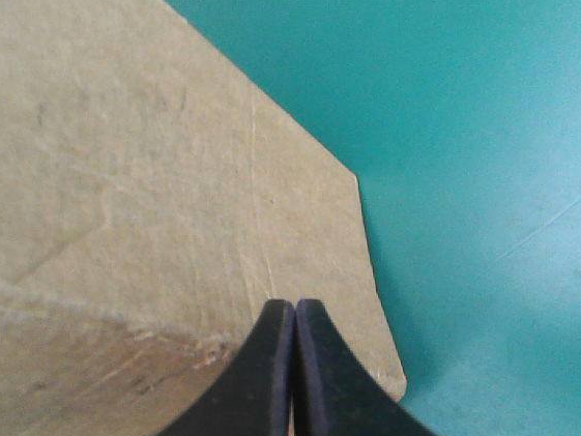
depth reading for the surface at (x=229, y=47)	31 cm.
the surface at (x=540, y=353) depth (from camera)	20 cm.
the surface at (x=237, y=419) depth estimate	7 cm.
